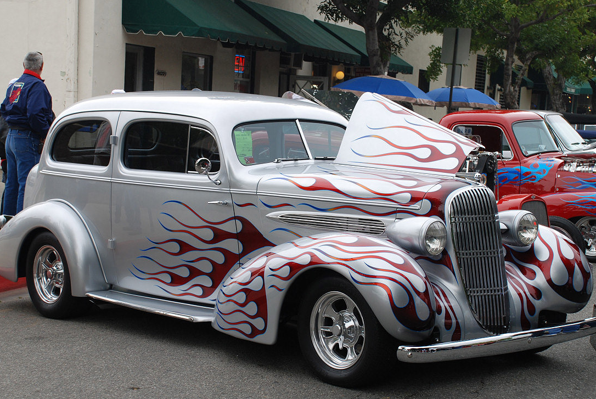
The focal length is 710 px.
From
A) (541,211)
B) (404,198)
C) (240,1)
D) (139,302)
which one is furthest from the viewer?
(240,1)

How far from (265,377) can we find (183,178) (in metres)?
1.65

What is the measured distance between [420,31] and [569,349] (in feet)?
57.2

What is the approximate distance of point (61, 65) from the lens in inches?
511

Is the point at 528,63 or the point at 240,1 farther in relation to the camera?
the point at 528,63

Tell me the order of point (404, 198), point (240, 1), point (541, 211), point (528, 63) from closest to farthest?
point (404, 198) → point (541, 211) → point (240, 1) → point (528, 63)

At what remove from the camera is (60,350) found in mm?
5004

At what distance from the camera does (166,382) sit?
4386mm

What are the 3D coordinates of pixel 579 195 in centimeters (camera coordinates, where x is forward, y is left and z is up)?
(865, -349, 5)

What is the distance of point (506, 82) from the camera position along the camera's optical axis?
20755 millimetres

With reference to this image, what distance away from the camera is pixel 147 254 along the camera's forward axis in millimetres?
5505

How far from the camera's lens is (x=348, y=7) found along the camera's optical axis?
634 inches

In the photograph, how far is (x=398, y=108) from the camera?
545cm

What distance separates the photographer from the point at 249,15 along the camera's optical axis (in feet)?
49.1

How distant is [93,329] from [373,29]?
1148cm

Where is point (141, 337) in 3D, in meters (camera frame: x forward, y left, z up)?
(5.38, 1.18, -1.04)

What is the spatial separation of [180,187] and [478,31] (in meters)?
18.2

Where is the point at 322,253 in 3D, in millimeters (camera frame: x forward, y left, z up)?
(4234, -147, -323)

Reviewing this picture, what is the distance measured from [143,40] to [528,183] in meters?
7.99

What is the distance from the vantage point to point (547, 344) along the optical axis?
4.20m

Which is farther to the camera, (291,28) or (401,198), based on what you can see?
(291,28)

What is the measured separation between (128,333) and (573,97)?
127ft

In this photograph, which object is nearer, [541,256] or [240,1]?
[541,256]
